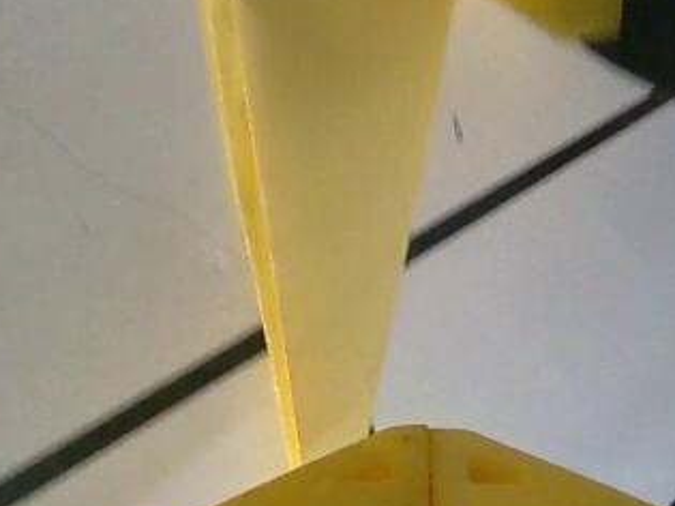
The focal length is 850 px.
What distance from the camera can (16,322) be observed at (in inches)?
3.33

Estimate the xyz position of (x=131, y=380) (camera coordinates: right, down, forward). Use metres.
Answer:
(-0.022, 0.013, 0.095)

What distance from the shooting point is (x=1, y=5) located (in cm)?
7.4

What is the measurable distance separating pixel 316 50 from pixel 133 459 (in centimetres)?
5.0

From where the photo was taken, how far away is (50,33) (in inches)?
3.03

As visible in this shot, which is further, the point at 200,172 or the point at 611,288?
the point at 611,288

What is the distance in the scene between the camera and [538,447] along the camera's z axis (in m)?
0.15

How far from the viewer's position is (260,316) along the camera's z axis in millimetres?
102

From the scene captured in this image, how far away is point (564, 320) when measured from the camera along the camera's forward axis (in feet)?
0.47

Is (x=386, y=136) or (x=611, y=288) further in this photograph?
(x=611, y=288)

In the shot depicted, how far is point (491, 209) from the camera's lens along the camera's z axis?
122 mm

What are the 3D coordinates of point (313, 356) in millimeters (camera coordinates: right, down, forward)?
(-3, 13, 110)

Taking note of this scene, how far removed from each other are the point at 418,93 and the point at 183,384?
45 mm

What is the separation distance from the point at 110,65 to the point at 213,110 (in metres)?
0.01

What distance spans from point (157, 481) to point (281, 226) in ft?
0.10

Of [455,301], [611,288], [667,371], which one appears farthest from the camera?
[667,371]

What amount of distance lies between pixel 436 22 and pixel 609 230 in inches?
2.28

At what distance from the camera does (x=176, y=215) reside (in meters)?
0.09

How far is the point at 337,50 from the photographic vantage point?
3.76 inches

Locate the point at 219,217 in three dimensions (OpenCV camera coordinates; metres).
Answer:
(-0.013, -0.004, 0.094)

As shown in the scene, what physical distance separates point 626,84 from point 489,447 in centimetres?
7.3

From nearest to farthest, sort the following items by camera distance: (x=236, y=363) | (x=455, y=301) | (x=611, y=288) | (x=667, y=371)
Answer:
1. (x=236, y=363)
2. (x=455, y=301)
3. (x=611, y=288)
4. (x=667, y=371)

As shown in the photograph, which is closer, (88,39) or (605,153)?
(88,39)
